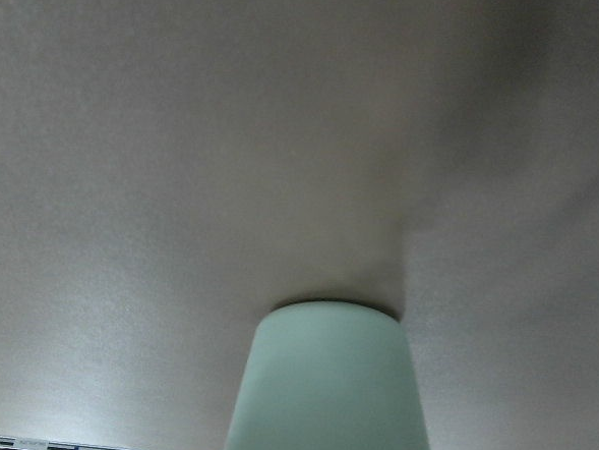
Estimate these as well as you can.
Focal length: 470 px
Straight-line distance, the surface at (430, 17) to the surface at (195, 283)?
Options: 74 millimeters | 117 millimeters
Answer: 117 millimeters
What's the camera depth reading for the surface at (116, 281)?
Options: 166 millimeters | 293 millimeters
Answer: 166 millimeters
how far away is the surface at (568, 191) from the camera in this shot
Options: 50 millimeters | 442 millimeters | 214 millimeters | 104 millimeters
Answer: 104 millimeters
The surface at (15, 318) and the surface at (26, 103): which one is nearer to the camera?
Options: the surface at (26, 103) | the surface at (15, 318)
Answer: the surface at (26, 103)
